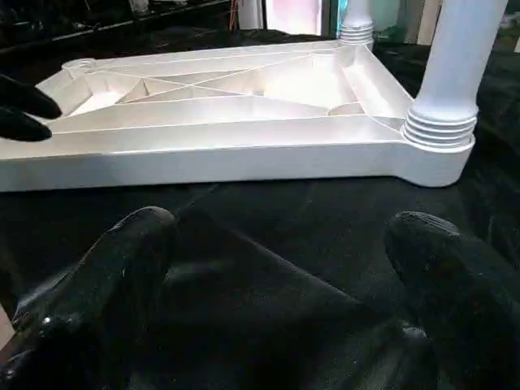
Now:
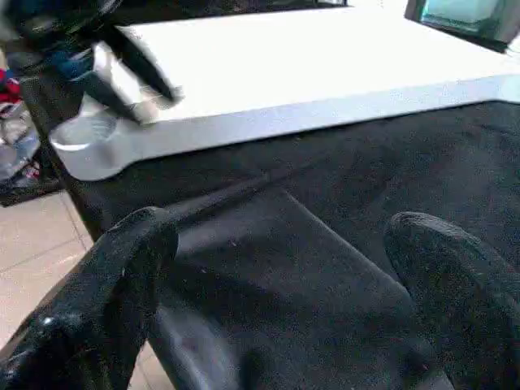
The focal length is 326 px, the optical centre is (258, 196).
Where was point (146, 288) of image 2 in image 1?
on the gripper
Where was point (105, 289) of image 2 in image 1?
on the gripper
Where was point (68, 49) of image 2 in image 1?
out of view
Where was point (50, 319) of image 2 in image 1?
on the gripper
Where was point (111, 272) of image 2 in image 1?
on the gripper
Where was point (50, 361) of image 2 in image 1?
on the gripper
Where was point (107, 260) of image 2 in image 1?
on the gripper
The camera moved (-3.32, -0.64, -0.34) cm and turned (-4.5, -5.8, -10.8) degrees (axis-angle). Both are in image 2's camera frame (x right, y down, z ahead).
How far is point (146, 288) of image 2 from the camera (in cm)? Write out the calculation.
In image 1: it moves with the camera, so can't triangulate
Depth by eye ~ 7.8 cm
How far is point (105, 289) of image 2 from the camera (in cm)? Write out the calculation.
In image 1: it moves with the camera, so can't triangulate
Depth by eye ~ 6.2 cm
